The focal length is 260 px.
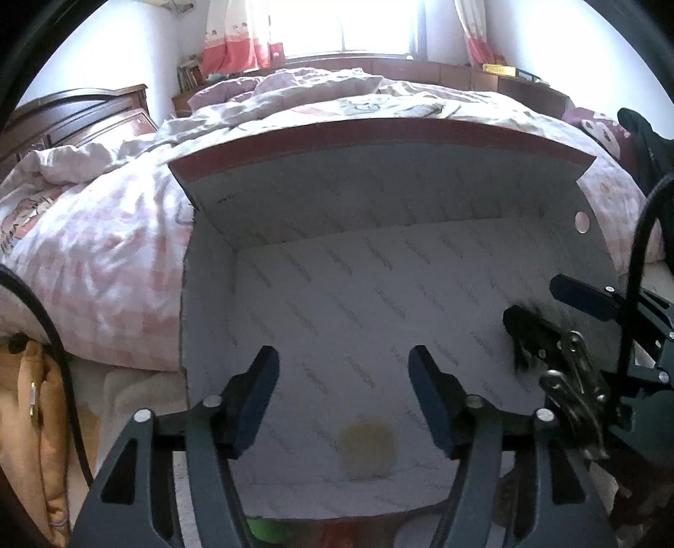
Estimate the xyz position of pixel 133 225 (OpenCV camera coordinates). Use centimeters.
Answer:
(-19.8, -5.4, 18.0)

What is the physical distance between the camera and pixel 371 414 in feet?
0.437

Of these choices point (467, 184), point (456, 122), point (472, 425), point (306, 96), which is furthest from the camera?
point (306, 96)

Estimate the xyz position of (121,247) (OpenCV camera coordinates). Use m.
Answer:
(-0.198, -0.032, 0.167)

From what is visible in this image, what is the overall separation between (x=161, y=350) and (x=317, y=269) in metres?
0.131

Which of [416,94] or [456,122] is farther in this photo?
[416,94]

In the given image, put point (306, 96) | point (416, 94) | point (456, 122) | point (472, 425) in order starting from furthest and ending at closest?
point (416, 94) > point (306, 96) > point (456, 122) > point (472, 425)

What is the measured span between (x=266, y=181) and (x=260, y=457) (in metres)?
0.156

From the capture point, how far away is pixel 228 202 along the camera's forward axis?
127mm

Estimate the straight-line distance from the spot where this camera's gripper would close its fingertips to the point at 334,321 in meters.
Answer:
0.027

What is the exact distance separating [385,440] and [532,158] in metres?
0.193

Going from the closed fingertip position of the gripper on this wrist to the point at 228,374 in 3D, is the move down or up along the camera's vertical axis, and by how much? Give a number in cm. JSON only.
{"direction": "down", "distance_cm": 1.9}

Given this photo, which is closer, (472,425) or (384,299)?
(472,425)

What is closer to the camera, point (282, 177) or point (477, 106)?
point (282, 177)

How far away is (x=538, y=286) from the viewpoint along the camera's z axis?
16.0cm

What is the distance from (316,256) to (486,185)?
4.91 inches

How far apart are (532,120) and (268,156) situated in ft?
1.502

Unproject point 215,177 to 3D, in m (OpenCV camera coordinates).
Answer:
(-0.062, -0.051, 0.108)

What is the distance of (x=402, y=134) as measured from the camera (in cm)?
10.4

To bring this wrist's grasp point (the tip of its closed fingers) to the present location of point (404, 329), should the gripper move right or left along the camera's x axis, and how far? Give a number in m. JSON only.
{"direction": "right", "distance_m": 0.037}

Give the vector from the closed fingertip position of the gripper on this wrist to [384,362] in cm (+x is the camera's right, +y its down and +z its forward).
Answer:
(2.5, 1.1, 1.4)

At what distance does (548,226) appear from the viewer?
177mm

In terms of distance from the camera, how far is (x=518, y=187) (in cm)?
14.5

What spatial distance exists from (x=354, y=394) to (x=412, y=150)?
5.32 inches

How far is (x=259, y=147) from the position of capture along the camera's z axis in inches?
3.90

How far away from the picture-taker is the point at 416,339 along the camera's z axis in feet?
0.488

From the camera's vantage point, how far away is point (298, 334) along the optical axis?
15.2 centimetres
